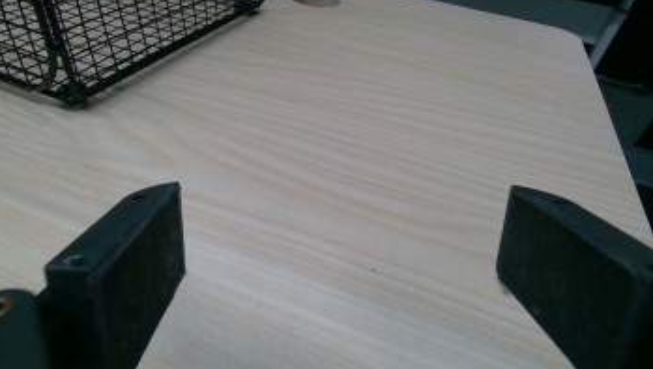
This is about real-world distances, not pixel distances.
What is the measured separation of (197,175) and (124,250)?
0.13 m

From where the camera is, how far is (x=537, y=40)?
371 mm

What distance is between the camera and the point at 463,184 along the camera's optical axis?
204 mm

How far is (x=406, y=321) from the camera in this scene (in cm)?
14.4

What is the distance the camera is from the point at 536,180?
0.21 metres

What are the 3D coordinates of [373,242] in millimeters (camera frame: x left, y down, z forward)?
(-19, 24, 169)

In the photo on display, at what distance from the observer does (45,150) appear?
18.3cm

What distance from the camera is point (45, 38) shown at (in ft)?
0.59

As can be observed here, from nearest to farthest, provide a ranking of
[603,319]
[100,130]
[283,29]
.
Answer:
[603,319] → [100,130] → [283,29]

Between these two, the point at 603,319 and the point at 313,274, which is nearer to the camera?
the point at 603,319

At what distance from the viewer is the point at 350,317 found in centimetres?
14.3

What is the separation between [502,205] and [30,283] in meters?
0.20

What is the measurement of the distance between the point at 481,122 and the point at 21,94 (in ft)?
0.87

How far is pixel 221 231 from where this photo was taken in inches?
6.38

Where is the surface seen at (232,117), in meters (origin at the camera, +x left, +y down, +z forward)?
(0.052, -0.037, 0.222)

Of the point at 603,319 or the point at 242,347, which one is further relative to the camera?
the point at 242,347

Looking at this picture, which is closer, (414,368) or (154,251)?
(154,251)

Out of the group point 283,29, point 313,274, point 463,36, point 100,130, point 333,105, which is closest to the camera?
point 313,274

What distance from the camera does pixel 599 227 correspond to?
0.08m

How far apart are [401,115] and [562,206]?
16.4 cm

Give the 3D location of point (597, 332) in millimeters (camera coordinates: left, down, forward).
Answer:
(-47, 26, 75)

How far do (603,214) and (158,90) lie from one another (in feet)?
0.80

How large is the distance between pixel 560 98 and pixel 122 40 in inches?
12.15
